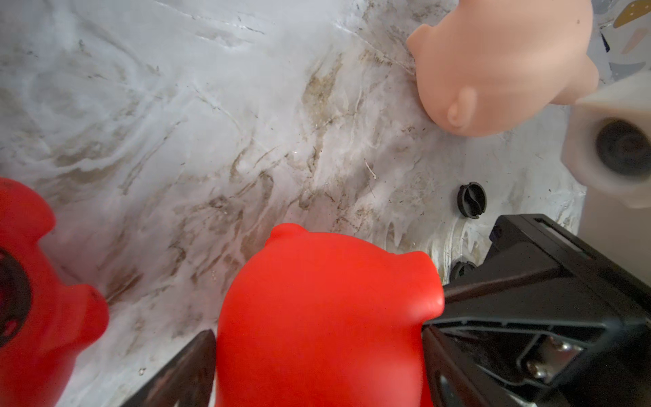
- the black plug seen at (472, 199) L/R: right
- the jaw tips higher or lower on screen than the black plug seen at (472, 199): lower
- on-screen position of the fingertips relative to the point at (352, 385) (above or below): above
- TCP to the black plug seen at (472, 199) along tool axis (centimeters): 15.2
